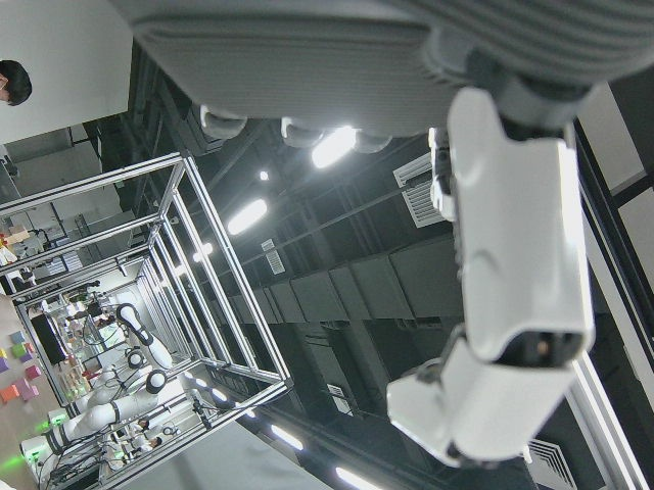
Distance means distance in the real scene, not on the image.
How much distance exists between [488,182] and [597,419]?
21.79 inches

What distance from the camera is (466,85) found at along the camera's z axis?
0.309 feet

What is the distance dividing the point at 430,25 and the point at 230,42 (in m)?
0.045

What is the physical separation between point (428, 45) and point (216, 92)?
0.049m

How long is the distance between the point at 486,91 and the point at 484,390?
3.41 inches

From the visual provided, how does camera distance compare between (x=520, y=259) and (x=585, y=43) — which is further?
(x=520, y=259)

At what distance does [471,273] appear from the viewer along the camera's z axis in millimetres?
106

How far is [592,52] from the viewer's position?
9.4cm

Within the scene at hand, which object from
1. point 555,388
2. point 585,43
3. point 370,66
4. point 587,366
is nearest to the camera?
point 585,43

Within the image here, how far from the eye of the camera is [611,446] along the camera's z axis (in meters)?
0.534

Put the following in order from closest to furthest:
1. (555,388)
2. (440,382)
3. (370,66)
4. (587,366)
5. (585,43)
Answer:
(585,43)
(370,66)
(555,388)
(440,382)
(587,366)

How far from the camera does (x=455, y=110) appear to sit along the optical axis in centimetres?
10.0

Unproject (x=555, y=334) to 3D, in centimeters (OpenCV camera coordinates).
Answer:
(6.2, 2.5, 12.9)

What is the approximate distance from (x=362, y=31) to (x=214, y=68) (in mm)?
39

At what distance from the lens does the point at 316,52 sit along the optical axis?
11.0 cm

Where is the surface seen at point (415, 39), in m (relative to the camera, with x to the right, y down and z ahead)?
(0.020, -0.046, 0.107)

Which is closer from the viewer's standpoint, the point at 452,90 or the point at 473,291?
the point at 452,90

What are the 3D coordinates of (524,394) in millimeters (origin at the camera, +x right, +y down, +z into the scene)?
(57, 44, 136)

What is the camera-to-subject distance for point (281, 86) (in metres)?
0.099

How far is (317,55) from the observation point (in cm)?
11.1

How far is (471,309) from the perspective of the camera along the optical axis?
0.438ft

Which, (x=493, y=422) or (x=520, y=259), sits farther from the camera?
(x=493, y=422)

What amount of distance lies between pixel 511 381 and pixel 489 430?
2.2cm
